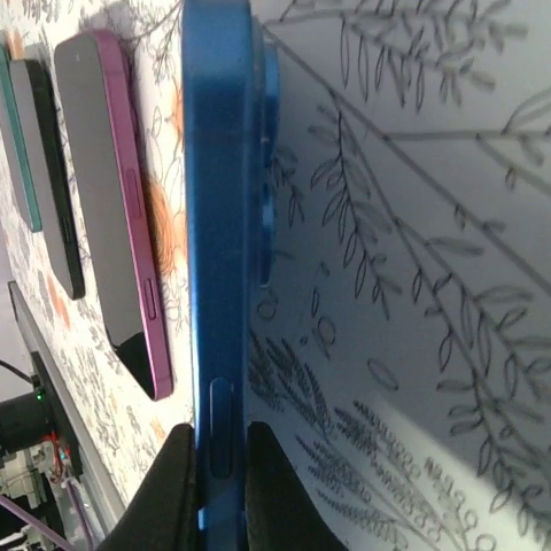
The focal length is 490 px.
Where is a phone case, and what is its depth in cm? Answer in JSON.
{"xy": [28, 74], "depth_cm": 26.4}
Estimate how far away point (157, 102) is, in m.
0.156
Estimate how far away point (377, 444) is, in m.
0.102
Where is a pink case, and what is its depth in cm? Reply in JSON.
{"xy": [109, 48], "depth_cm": 16.0}
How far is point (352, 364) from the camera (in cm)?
10.3
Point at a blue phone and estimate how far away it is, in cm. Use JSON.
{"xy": [231, 75], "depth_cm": 5.1}
